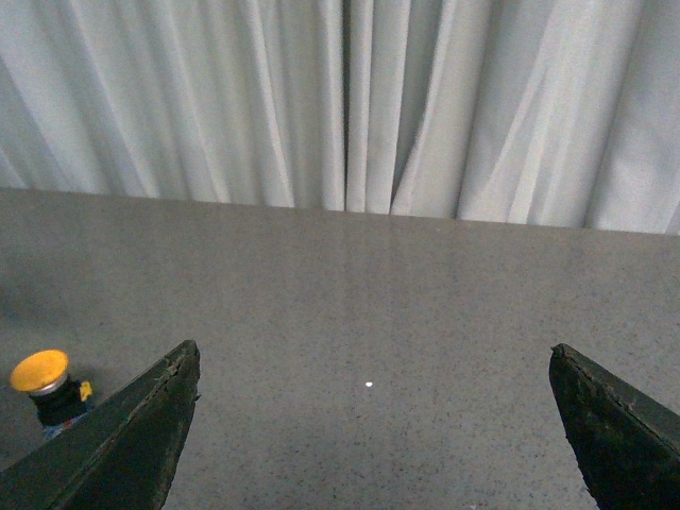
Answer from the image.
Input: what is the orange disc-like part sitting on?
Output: a black cylindrical part
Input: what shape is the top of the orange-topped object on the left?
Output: its top is round and flat, like a disc.
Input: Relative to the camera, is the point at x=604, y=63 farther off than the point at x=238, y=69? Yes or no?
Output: No
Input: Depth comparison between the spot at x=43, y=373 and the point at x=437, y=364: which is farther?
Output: The point at x=437, y=364
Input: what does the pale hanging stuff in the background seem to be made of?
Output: fabric, like a curtain
